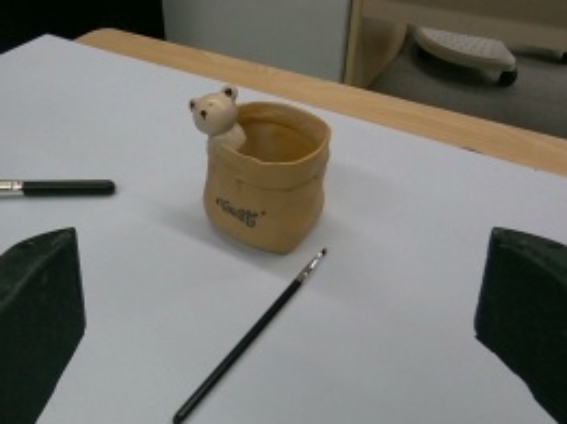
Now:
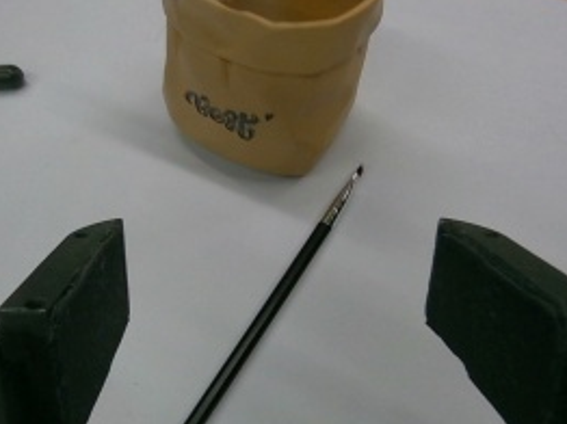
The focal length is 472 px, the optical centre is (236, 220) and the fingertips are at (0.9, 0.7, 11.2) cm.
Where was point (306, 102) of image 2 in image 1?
[284, 205]
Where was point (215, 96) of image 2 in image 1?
[233, 200]
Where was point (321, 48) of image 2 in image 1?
[291, 175]
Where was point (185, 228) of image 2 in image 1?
[208, 280]
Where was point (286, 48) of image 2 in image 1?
[270, 175]
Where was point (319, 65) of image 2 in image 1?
[290, 184]
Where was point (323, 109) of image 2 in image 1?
[295, 210]
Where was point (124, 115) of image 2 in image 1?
[176, 213]
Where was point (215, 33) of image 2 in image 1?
[233, 166]
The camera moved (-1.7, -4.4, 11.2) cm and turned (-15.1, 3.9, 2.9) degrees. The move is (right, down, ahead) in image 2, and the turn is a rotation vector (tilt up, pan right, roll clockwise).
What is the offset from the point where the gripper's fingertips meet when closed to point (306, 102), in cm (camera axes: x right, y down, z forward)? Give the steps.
Match in image 1: (284, 205)
Lens distortion: small
With the camera's turn undone = (284, 205) rotated by (15.1, -3.9, -2.9) degrees = (249, 75)
Parallax in x = 249 - 306 = -57 px
Pixels from centre = 249 - 236 = 13 px
Depth = (focal length * move right - pixels from centre * move ahead) / parallax = (472 * (-1.7) - 13 * 11.2) / (-57) = (-802.4 - 145.6) / (-57) = -948 / (-57) = 16.6 cm
Right of the camera = (x - centre x) * depth / focal length = (306 - 236) * 16.6 / 472 = 2.5 cm
Down from the camera = (y - centre y) * depth / focal length = (102 - 220) * 16.6 / 472 = -4.2 cm
Offset = (right, down, depth) - fingertips = (2.5, -4.2, 16.6) - (0.9, 0.7, 11.2) = (1.6, -4.9, 5.4) cm
Is that point where the fingertips would close? no
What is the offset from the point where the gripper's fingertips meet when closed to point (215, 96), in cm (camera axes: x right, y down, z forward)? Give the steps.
Match in image 1: (233, 200)
Lens distortion: small
With the camera's turn undone = (233, 200) rotated by (15.1, -3.9, -2.9) degrees = (195, 72)
Parallax in y = 72 - 96 = -24 px
Pixels from centre = 72 - 220 = -148 px
Depth = (focal length * move down - pixels from centre * move ahead) / parallax = (472 * (-4.4) - (-148) * 11.2) / (-24) = (-2076.8 - (-1657.6)) / (-24) = -419.2 / (-24) = 17.5 cm
Right of the camera = (x - centre x) * depth / focal length = (215 - 236) * 17.5 / 472 = -0.8 cm
Down from the camera = (y - centre y) * depth / focal length = (96 - 220) * 17.5 / 472 = -4.6 cm
Offset = (right, down, depth) - fingertips = (-0.8, -4.6, 17.5) - (0.9, 0.7, 11.2) = (-1.7, -5.3, 6.3) cm
Is that point where the fingertips would close? no
